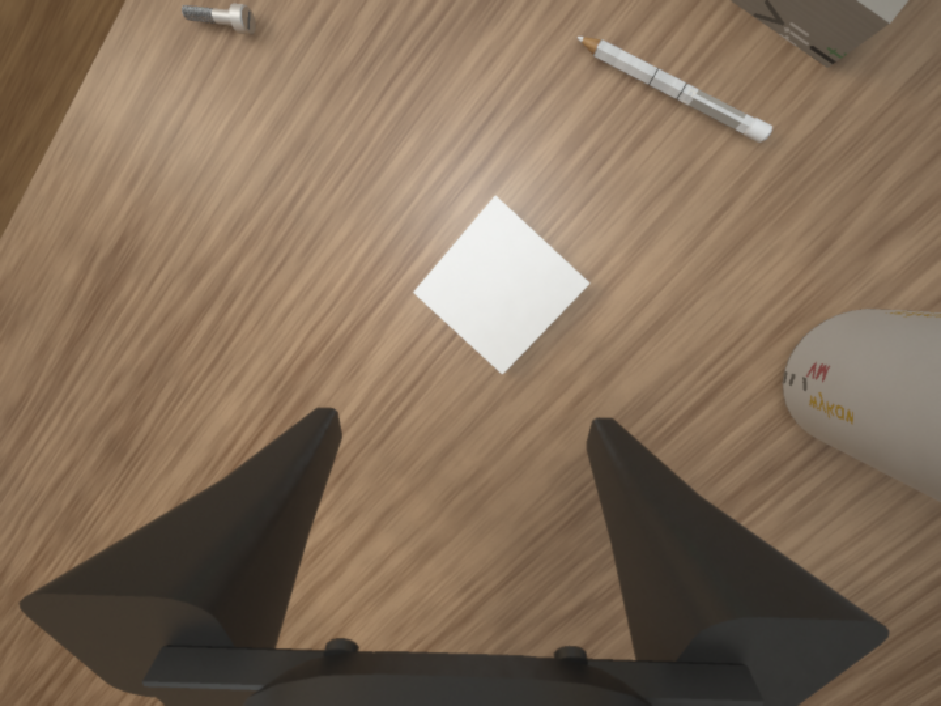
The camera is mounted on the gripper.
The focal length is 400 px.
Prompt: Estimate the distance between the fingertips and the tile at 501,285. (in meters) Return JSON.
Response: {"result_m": 0.091}

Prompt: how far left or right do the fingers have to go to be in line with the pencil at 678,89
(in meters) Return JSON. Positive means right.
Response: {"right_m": 0.091}

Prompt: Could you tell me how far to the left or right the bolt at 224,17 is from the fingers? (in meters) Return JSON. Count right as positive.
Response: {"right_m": -0.119}

